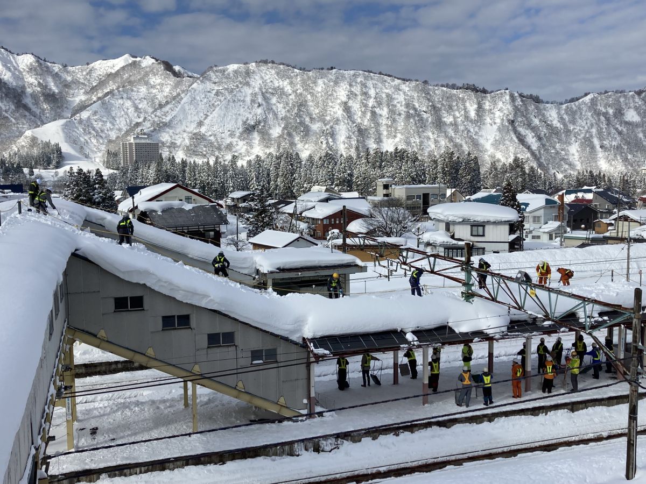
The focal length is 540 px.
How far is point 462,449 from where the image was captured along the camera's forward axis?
48.3 feet

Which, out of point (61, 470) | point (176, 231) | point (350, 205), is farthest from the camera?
point (350, 205)

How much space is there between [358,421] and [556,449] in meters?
5.53

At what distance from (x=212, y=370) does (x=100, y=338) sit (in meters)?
3.24

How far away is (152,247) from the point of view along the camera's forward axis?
69.4 ft

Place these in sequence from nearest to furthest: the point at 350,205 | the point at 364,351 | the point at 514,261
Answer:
1. the point at 364,351
2. the point at 514,261
3. the point at 350,205

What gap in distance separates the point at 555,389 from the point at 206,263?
46.5 ft

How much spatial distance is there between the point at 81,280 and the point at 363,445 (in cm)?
887

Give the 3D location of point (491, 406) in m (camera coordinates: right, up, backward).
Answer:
(5.22, -5.11, -16.72)

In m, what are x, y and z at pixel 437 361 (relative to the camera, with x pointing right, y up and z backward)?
(3.85, -4.02, -18.05)

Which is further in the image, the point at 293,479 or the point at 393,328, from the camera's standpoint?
the point at 393,328

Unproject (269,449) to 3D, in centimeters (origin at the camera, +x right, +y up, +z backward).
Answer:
(-140, -548, -1420)

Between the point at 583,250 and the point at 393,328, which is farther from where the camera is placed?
the point at 583,250

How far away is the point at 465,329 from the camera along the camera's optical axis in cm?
1722

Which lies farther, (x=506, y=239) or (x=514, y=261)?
(x=506, y=239)

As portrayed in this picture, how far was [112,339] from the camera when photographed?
48.8 ft

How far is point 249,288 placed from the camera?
57.3 feet

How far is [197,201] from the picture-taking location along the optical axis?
7119 centimetres

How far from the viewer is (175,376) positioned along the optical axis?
1555cm

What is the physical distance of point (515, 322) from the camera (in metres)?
18.2

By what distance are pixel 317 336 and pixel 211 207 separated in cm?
3669

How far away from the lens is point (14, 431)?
5523 millimetres

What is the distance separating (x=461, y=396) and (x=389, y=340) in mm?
3082
